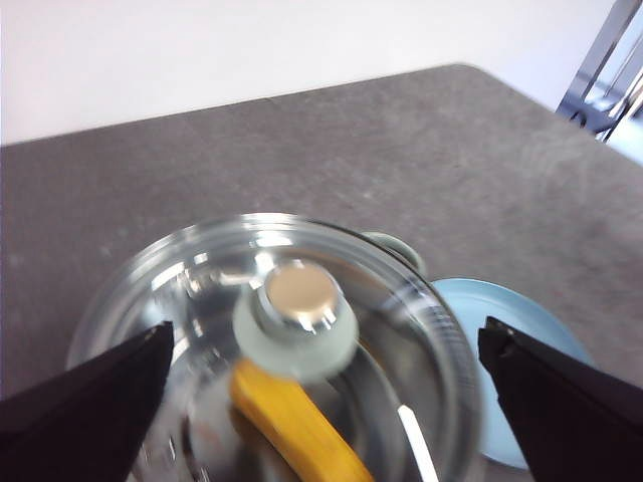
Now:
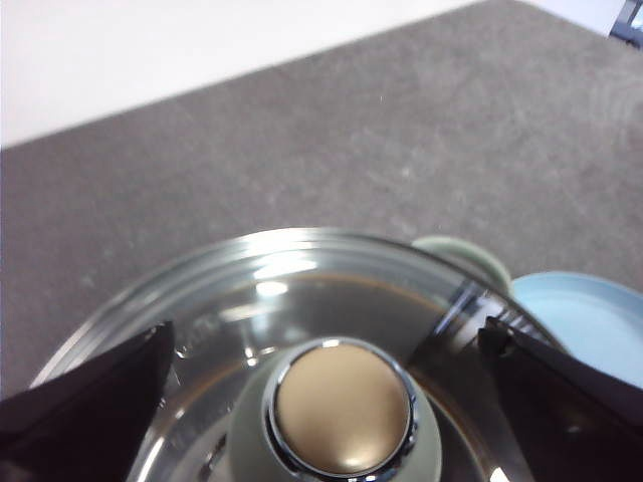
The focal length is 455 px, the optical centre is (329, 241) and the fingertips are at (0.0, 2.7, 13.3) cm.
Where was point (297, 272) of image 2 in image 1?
[278, 246]
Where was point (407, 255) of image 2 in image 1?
[358, 242]
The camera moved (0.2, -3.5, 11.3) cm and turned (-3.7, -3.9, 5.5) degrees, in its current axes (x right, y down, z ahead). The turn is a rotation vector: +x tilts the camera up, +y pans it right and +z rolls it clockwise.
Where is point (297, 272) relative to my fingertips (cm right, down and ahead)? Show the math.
In image 1: (278, 246)
Lens distortion: small
Corrected for the turn = (278, 246) rotated by (3.7, 3.9, -5.5) degrees = (308, 220)
Disparity in y = 220 - 272 = -52 px
Pixels from centre = 220 - 241 = -21 px
Depth = (focal length · move down - pixels from centre · move ahead) / disparity = (455 · (-3.5) - (-21) · 11.3) / (-52) = (-1592.5 - (-237.3)) / (-52) = -1355.2 / (-52) = 26.1 cm
Right of the camera = (x - centre x) · depth / focal length = (297 - 329) · 26.1 / 455 = -1.8 cm
Down from the camera = (y - centre y) · depth / focal length = (272 - 241) · 26.1 / 455 = 1.8 cm
From the fingertips = (right, down, depth) - fingertips = (-1.8, 1.8, 26.1) - (0.0, 2.7, 13.3) = (-1.8, -0.9, 12.8) cm
Would closing now pinch that exact spot? no
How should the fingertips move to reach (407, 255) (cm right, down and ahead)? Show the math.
In image 1: (358, 242)
Lens distortion: small
Corrected for the turn = (358, 242) rotated by (3.7, 3.9, -5.5) degrees = (388, 208)
Disparity in y = 208 - 255 = -47 px
Pixels from centre = 208 - 241 = -33 px
Depth = (focal length · move down - pixels from centre · move ahead) / disparity = (455 · (-3.5) - (-33) · 11.3) / (-47) = (-1592.5 - (-372.9)) / (-47) = -1219.6 / (-47) = 25.9 cm
Right of the camera = (x - centre x) · depth / focal length = (407 - 329) · 25.9 / 455 = 4.4 cm
Down from the camera = (y - centre y) · depth / focal length = (255 - 241) · 25.9 / 455 = 0.8 cm
From the fingertips = (right, down, depth) - fingertips = (4.4, 0.8, 25.9) - (0.0, 2.7, 13.3) = (4.4, -1.9, 12.6) cm
Would closing now pinch that exact spot? no
